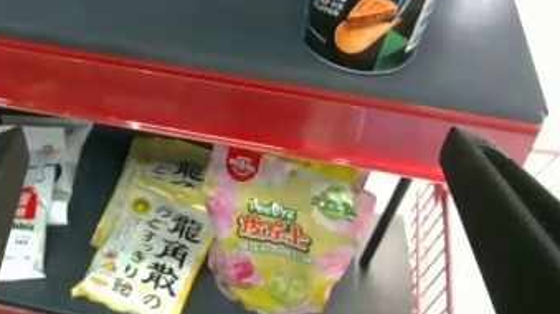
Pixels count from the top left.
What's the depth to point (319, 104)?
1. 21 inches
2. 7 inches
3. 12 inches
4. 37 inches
3

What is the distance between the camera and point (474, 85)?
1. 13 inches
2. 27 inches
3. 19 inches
1

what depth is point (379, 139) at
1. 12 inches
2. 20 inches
1

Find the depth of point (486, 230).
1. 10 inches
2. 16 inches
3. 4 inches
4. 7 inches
3

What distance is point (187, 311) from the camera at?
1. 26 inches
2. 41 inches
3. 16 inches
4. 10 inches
1

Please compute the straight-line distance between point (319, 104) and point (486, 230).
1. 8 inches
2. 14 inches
1

